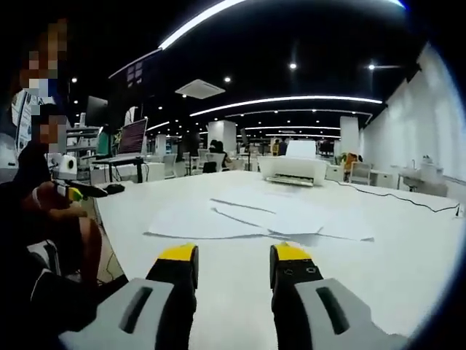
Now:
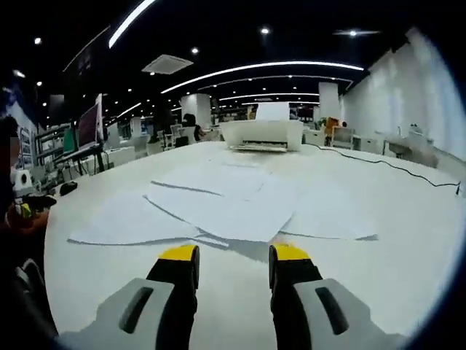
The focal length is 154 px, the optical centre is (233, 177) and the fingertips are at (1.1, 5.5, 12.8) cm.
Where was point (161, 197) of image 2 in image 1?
[229, 211]
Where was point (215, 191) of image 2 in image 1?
[269, 210]
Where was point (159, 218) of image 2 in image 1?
[236, 224]
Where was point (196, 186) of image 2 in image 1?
[253, 205]
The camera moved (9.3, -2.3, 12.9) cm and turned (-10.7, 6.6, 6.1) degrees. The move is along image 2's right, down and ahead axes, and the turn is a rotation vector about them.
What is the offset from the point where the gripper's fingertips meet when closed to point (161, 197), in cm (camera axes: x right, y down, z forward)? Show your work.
Match in image 1: (229, 211)
Lens distortion: too large to triangulate
Depth by eye ≈ 28.9 cm
Right of the camera ≈ -14.8 cm
Down from the camera ≈ 4.3 cm
From the fingertips = (right, down, depth) - fingertips = (-14.8, 4.3, 28.9) - (1.1, 5.5, 12.8) = (-15.9, -1.2, 16.1) cm
Between the fingers? no
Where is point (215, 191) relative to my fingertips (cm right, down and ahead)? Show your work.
Match in image 1: (269, 210)
Lens distortion: small
Corrected for the turn = (269, 210) rotated by (10.7, -6.6, -6.1) degrees = (252, 178)
Shift in x = 252 - 215 = 37 px
Pixels from centre = 252 - 233 = 19 px
Depth = (focal length × move right - pixels from centre × move ahead) / shift = (154 × 9.3 - 19 × 12.9) / 37 = (1432.2 - 245.1) / 37 = 1187.1 / 37 = 32.1 cm
Right of the camera = (x - centre x) × depth / focal length = (215 - 233) × 32.1 / 154 = -3.8 cm
Down from the camera = (y - centre y) × depth / focal length = (191 - 177) × 32.1 / 154 = 2.9 cm
From the fingertips = (right, down, depth) - fingertips = (-3.8, 2.9, 32.1) - (1.1, 5.5, 12.8) = (-4.9, -2.6, 19.3) cm
Between the fingers? no
